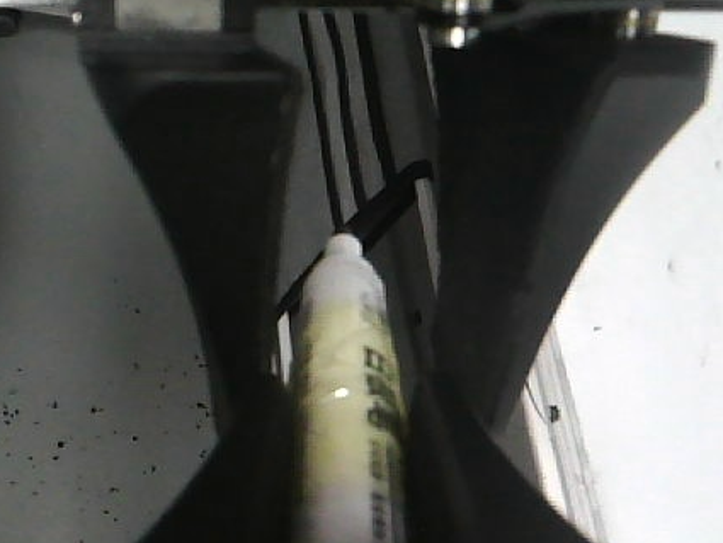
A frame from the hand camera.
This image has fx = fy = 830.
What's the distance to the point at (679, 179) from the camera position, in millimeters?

332

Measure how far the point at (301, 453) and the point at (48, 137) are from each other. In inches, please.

47.0

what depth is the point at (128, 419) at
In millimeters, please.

1102

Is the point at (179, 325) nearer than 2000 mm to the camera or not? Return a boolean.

True

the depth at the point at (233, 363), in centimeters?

11.8

